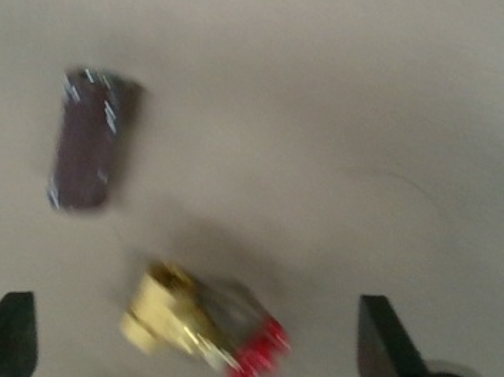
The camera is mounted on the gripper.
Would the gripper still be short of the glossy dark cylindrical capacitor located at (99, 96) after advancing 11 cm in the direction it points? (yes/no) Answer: No
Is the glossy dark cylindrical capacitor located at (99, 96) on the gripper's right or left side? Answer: Left
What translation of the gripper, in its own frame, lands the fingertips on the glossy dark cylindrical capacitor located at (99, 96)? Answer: 4.8 cm to the left, 6.4 cm up and 8.4 cm forward
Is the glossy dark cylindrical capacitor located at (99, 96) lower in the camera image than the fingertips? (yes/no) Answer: No
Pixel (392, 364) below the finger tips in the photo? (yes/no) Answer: Yes
